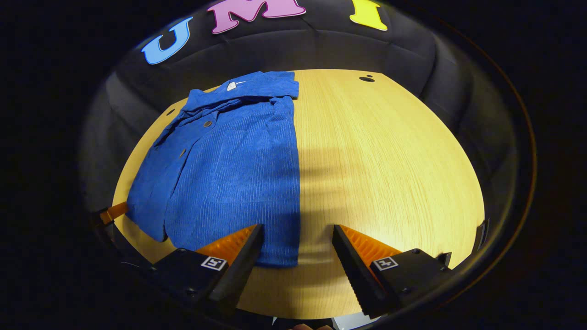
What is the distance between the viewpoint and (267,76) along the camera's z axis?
359 millimetres

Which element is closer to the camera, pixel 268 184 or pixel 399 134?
pixel 268 184

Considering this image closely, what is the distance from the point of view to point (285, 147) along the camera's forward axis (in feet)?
0.67

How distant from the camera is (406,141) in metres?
0.19

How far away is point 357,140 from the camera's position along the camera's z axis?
0.21m

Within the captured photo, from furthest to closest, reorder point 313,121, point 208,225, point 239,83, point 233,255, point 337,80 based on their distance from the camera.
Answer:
point 239,83
point 337,80
point 313,121
point 208,225
point 233,255

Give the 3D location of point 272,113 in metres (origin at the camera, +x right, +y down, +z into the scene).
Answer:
(-0.043, -0.121, 0.262)

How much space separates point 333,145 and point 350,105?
14.4cm

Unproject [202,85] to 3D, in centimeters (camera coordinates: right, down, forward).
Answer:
(-42.2, -43.5, 46.8)

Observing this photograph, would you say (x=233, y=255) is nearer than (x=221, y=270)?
No

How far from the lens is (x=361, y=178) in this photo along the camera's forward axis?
0.17 meters

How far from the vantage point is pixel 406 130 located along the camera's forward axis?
21.0 cm

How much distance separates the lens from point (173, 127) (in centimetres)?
30.7

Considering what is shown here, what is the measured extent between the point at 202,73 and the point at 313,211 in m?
0.71

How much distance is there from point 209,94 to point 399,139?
1.704 feet

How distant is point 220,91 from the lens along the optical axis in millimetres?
393

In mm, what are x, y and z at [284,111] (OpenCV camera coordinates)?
(-19, -122, 257)

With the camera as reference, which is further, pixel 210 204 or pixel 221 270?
pixel 210 204

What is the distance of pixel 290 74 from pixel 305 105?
0.20 metres

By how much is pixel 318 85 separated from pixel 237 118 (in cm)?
24.9

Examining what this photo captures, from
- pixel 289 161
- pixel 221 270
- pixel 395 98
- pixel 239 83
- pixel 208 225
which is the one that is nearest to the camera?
pixel 221 270

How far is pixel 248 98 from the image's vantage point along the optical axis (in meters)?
0.29

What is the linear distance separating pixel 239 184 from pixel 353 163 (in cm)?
15.4
